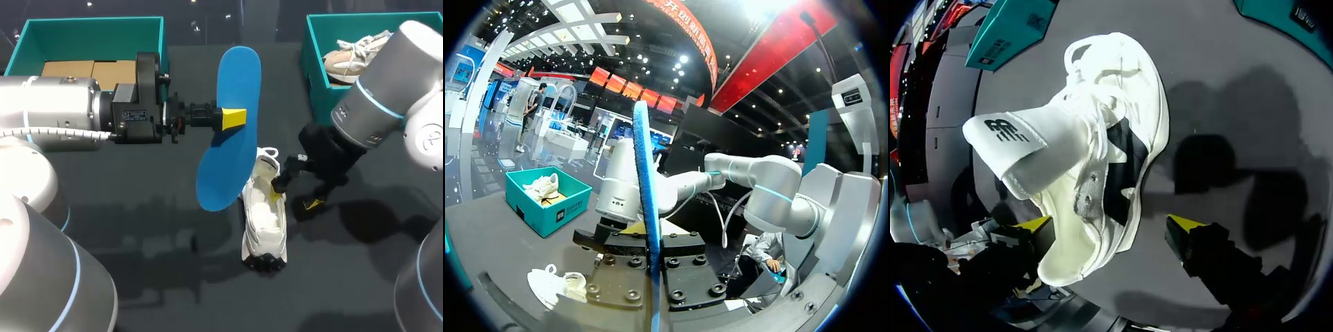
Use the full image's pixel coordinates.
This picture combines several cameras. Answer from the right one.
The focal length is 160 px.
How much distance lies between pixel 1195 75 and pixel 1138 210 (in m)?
0.178

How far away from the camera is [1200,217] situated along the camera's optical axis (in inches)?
6.38

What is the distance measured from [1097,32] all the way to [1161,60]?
13.1cm

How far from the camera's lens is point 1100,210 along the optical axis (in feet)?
0.363

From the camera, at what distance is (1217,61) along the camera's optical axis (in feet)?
0.409

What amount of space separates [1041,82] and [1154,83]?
247mm

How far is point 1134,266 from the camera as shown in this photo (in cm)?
21.4

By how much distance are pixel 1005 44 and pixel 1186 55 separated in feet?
1.382

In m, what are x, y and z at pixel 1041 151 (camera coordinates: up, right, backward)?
(0.007, -0.034, -0.070)

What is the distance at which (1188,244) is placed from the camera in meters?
0.069

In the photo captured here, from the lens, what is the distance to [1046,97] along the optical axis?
26.1cm

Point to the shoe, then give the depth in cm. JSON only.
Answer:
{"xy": [1093, 177], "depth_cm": 10.6}

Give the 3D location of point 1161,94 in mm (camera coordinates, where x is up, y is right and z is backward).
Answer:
(73, 52, -145)

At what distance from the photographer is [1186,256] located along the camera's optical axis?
0.227ft

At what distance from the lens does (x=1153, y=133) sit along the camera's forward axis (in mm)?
146

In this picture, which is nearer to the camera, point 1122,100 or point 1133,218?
point 1122,100

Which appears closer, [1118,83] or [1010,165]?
[1010,165]
